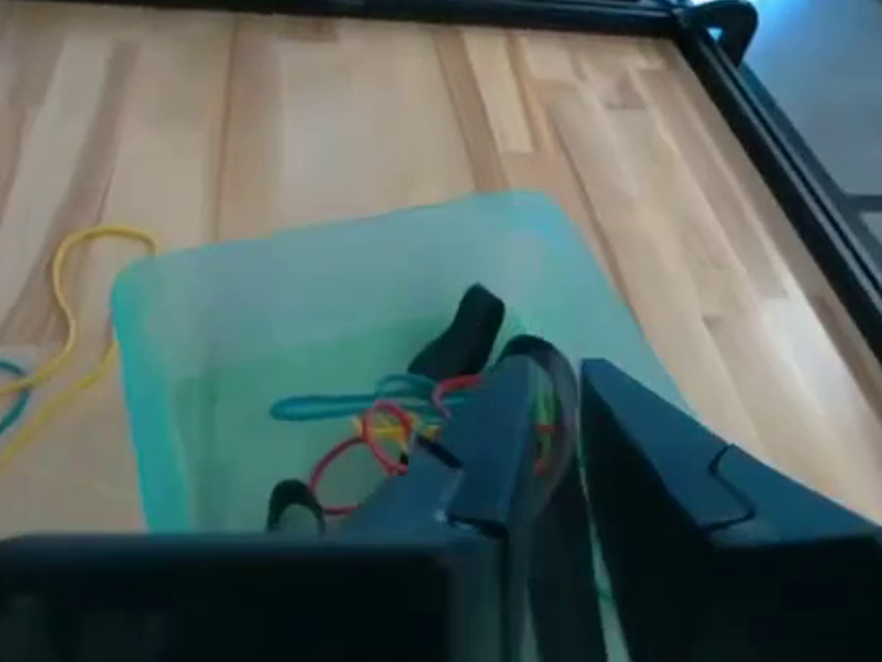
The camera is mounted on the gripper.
Going 8 cm along the direction the fingers point: short of the translucent green bin at [301, 311] still? (Y/N)
Y
Looking at the image, is the translucent green bin at [301, 311] situated on the gripper's left or right?
left
